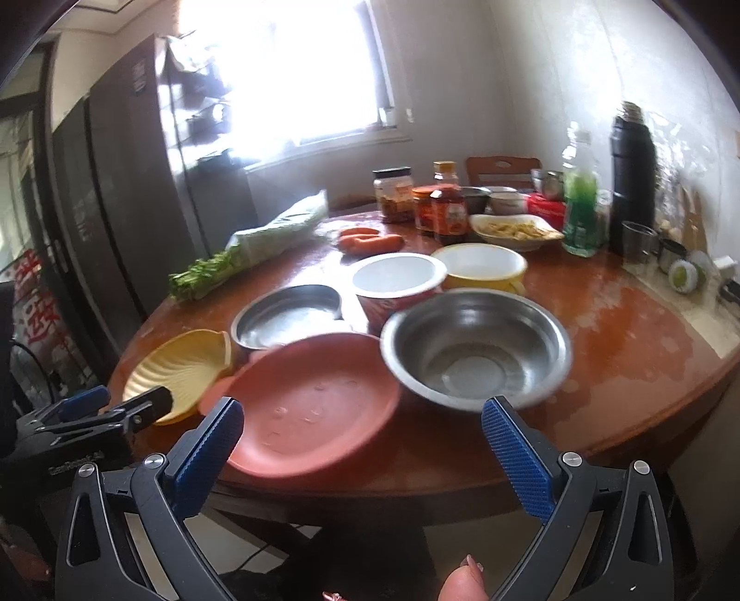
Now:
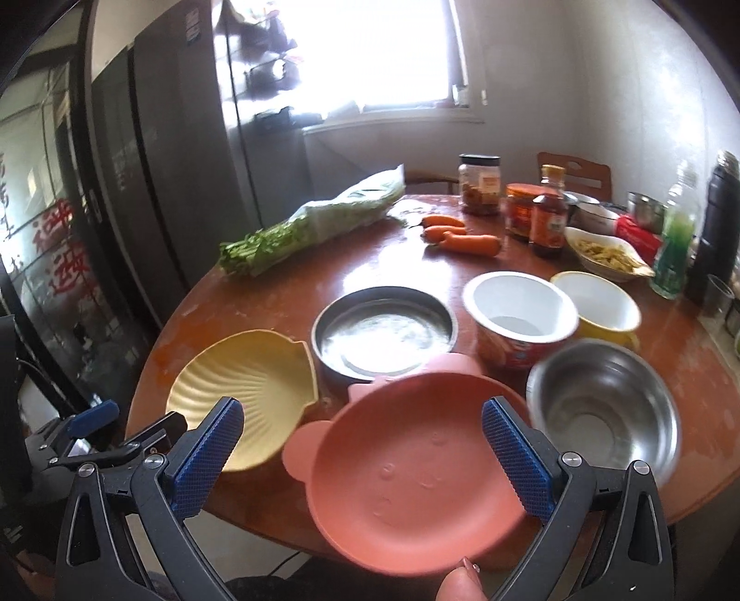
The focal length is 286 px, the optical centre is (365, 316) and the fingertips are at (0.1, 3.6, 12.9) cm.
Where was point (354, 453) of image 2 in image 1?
[253, 401]
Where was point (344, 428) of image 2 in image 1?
[244, 383]
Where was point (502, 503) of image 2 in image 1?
[367, 421]
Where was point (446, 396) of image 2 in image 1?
[328, 352]
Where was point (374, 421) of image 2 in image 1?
[269, 377]
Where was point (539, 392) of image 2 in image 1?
[396, 332]
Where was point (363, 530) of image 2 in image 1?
[253, 453]
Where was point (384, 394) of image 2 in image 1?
[277, 355]
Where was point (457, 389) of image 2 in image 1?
[337, 345]
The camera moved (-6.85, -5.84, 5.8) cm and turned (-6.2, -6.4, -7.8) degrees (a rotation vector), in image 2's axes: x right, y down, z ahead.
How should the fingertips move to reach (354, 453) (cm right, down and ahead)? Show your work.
In image 1: (253, 401)
Lens distortion: small
Corrected for the turn = (253, 401) rotated by (6.2, 6.4, 7.8) degrees = (283, 353)
Parallax in y = 353 - 453 = -100 px
Pixels from centre = 353 - 316 = 37 px
Depth = (focal length * move down - pixels from centre * move ahead) / parallax = (286 * (-5.84) - 37 * 5.8) / (-100) = (-1670.24 - 214.6) / (-100) = -1884.84 / (-100) = 18.8 cm
Right of the camera ~ -0.8 cm
Down from the camera ~ 9.8 cm
Offset = (right, down, depth) - fingertips = (-0.8, 9.8, 18.8) - (0.1, 3.6, 12.9) = (-0.9, 6.2, 5.9) cm
Would closing now pinch that exact spot? no
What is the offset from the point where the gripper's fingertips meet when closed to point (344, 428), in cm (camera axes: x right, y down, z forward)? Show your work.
In image 1: (244, 383)
Lens distortion: small
Corrected for the turn = (244, 383) rotated by (6.2, 6.4, 7.8) degrees = (276, 335)
Parallax in y = 335 - 428 = -93 px
Pixels from centre = 335 - 316 = 19 px
Depth = (focal length * move down - pixels from centre * move ahead) / parallax = (286 * (-5.84) - 19 * 5.8) / (-93) = (-1670.24 - 110.2) / (-93) = -1780.44 / (-93) = 19.1 cm
Right of the camera ~ -1.5 cm
Down from the camera ~ 7.9 cm
Offset = (right, down, depth) - fingertips = (-1.5, 7.9, 19.1) - (0.1, 3.6, 12.9) = (-1.6, 4.3, 6.2) cm
Would closing now pinch that exact spot? no
